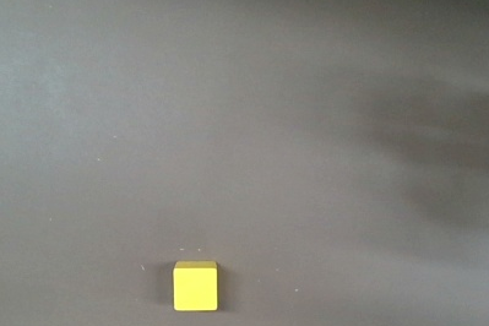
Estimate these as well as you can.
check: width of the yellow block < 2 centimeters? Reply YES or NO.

NO

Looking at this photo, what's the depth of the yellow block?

54.1 centimeters from the camera.

